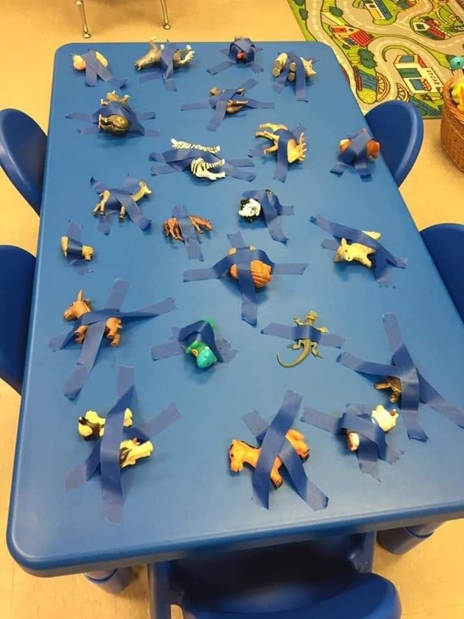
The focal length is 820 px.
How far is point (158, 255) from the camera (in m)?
1.312
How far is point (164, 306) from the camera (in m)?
1.237
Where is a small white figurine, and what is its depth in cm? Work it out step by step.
Position in the image: (377, 420)
Edge pixels: (347, 443), (396, 409)
Size in pixels = √((396 - 347)² + (443 - 409)²) = 60 px
Actual size ≈ 8.1 cm
Depth = focal length × actual size / size in pixels = 820 × 8.1 / 60 = 110.7 cm
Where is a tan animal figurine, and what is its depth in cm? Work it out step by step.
Position in the image: (253, 454)
Edge pixels: (229, 460), (309, 449)
Size in pixels = √((309 - 229)² + (460 - 449)²) = 81 px
Actual size ≈ 10.6 cm
Depth = focal length × actual size / size in pixels = 820 × 10.6 / 81 = 107.3 cm
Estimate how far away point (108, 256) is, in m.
1.306
